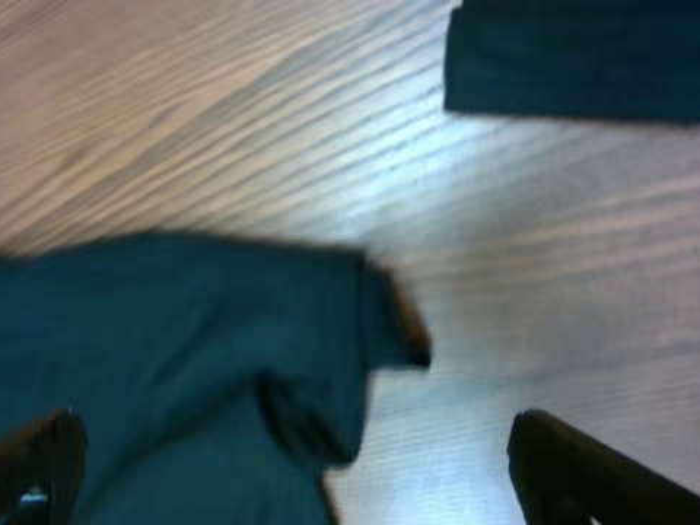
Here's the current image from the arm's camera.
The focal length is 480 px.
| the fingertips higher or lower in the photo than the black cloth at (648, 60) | Lower. |
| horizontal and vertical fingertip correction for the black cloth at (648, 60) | Right 0.15m and up 0.07m. |
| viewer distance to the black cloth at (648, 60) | 0.19m. |
